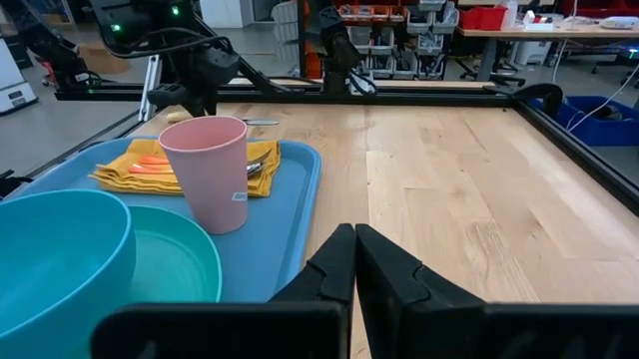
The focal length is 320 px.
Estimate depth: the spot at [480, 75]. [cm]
264.8 cm.

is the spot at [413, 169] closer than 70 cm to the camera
Yes.

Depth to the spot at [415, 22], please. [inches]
86.2 in.

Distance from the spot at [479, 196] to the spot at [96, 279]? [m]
0.394 m.

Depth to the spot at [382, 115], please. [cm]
63.5 cm.

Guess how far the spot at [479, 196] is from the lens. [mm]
402 mm.

